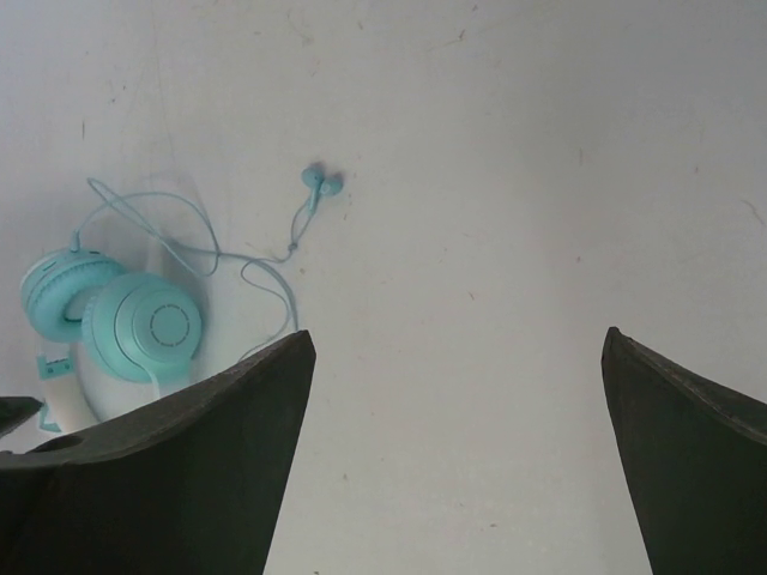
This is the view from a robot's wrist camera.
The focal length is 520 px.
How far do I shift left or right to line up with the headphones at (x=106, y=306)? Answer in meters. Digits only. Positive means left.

+0.271

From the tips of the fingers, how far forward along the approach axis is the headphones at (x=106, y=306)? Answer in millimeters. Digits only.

156

